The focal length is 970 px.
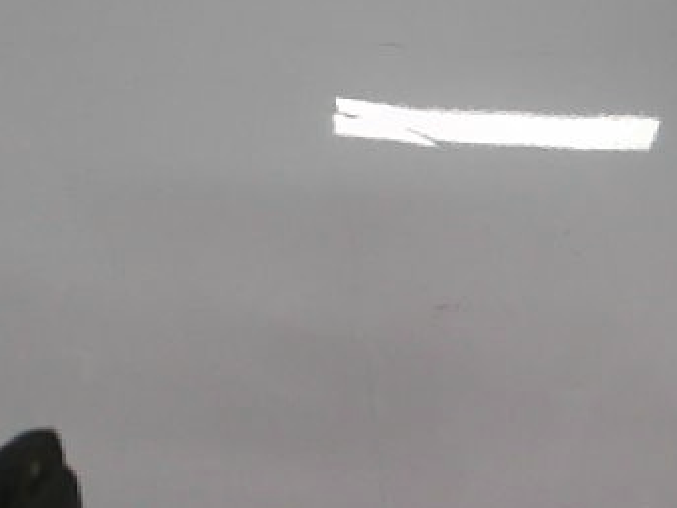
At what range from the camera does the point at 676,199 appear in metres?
0.368

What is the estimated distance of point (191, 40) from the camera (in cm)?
37.8

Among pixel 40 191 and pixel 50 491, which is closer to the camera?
pixel 50 491

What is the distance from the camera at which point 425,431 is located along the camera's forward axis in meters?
0.373

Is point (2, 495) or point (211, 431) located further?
point (211, 431)

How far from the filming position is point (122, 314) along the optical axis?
382 mm

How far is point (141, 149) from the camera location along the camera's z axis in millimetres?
380

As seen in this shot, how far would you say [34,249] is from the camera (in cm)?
38.5

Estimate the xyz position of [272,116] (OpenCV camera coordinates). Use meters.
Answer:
(-0.025, -0.053, 0.376)

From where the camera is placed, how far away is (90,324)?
383 millimetres

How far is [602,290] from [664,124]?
2.69 inches

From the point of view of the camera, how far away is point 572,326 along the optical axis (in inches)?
14.58

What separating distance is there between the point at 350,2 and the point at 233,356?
144 millimetres

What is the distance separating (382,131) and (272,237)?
0.193ft

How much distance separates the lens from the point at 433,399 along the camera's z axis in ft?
1.223

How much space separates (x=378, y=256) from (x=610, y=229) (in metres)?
0.090

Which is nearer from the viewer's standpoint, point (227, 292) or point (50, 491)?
point (50, 491)

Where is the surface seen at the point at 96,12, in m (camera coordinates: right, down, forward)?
(-0.094, -0.094, 0.381)

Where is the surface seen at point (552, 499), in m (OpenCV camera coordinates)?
(0.082, 0.093, 0.370)

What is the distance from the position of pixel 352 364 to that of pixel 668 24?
17.9 cm

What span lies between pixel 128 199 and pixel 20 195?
0.042m
